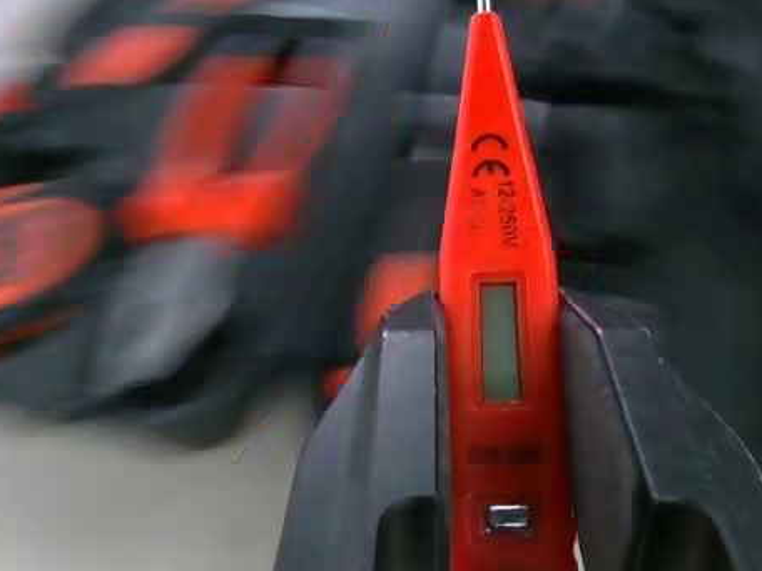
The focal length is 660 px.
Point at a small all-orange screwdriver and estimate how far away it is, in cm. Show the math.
Position in the image: (497, 328)
Opposite edges: (442, 302), (557, 299)
Size in pixels = √((557 − 442)² + (302 − 299)²) = 115 px
Physical size ≈ 1.6 cm
Distance = focal length × physical size ÷ size in pixels = 660 × 1.6 ÷ 115 = 9.2 cm
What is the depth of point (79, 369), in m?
0.17
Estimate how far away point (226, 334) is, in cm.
17.4
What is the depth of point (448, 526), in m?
0.06
